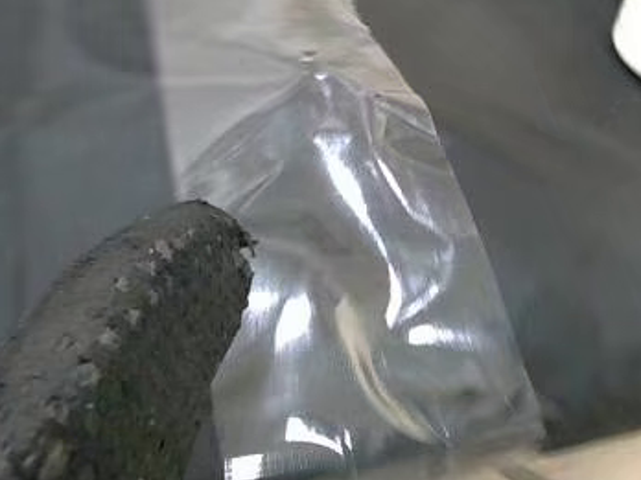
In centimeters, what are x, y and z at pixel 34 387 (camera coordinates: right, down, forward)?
(-2.3, 1.2, 6.5)

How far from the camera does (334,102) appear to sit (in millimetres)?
212

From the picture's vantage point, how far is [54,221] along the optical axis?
0.578ft

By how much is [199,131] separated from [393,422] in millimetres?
91

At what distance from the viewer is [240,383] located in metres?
0.154

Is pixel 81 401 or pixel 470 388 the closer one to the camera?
pixel 81 401

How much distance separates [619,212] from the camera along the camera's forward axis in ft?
0.657

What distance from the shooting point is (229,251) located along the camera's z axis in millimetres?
100

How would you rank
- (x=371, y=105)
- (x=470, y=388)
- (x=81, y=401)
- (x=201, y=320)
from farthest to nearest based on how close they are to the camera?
(x=371, y=105) > (x=470, y=388) > (x=201, y=320) > (x=81, y=401)

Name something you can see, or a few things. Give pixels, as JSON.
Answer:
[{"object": "clear plastic bag", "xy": [325, 271]}]

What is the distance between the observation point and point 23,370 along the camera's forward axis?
2.64 inches

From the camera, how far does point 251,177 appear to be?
0.621ft

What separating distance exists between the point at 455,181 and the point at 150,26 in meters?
0.102

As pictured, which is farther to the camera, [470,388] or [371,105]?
[371,105]

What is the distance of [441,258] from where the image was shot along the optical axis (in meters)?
0.181

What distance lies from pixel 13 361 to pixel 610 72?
0.730 feet

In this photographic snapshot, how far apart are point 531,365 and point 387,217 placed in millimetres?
49

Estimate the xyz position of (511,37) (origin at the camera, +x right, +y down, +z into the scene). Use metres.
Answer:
(0.065, -0.069, 0.248)
